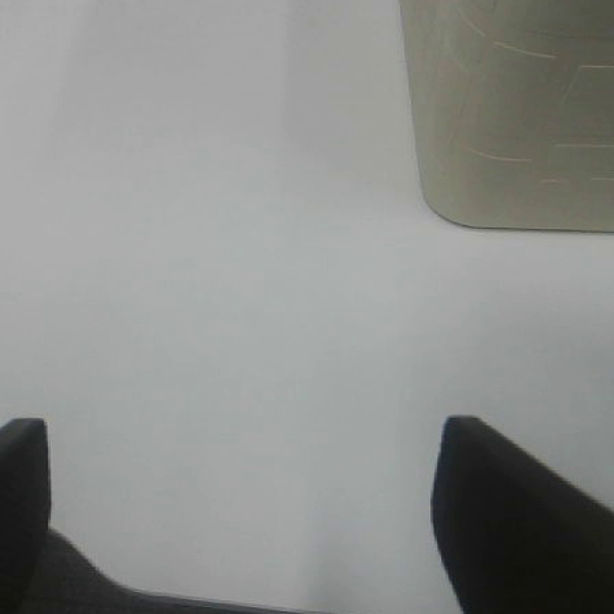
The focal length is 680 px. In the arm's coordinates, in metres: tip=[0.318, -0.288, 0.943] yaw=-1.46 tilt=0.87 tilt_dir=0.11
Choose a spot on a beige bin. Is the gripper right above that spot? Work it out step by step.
Beige bin: at (543, 107)
Where the gripper would land: (229, 588)
Offset right in the image ~ 0.146 m
Offset up in the image ~ 0.200 m
Image right, in the arm's axes = (cos(yaw), sin(yaw)) = (cos(-1.46), sin(-1.46)) = (0.111, -0.994)
Image up, in the arm's axes = (-sin(yaw), cos(yaw)) = (0.994, 0.111)
Move = offset right * image right + offset up * image up = 0.146 * (0.111, -0.994) + 0.200 * (0.994, 0.111) = (0.215, -0.123) m
Goal = tip + move = (0.318, -0.288) + (0.215, -0.123) = (0.533, -0.411) m
Distance to move = sqrt(0.215**2 + (-0.123)**2) = 0.248 m
Lined up (within 0.02 m)? 0.248 >= 0.02, so no
